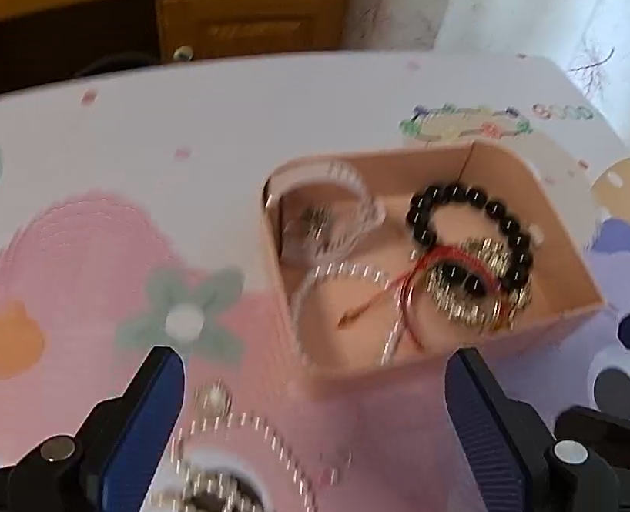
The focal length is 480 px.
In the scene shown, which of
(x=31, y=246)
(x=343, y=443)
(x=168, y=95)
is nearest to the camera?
(x=343, y=443)

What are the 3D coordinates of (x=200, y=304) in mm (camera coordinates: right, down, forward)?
(-64, 27, 260)

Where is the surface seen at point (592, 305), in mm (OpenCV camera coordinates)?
(159, 30, 238)

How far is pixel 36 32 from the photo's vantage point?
2.999 ft

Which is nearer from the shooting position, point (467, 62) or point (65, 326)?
point (65, 326)

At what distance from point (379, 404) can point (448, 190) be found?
6.06 inches

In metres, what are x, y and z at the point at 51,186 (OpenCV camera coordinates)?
(-0.184, -0.047, 0.293)

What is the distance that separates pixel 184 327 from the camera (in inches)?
9.87

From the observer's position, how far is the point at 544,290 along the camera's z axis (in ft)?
0.919

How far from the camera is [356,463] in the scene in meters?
0.220

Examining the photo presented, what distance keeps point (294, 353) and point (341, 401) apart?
54 millimetres

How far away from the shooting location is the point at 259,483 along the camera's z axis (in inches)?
8.26

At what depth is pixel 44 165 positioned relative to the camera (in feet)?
0.992

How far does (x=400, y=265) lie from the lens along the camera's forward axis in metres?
0.287

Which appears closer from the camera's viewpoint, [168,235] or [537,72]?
[168,235]

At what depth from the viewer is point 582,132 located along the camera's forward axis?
1.301ft

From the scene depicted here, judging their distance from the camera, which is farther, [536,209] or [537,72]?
[537,72]

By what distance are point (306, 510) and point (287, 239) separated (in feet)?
0.490

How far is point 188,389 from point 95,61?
1.093 metres

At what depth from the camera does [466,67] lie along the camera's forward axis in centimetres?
42.8

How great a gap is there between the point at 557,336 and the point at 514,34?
1.297 ft

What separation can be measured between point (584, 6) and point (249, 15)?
21.86 inches

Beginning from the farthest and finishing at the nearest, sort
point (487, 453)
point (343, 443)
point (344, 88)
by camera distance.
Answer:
1. point (344, 88)
2. point (343, 443)
3. point (487, 453)
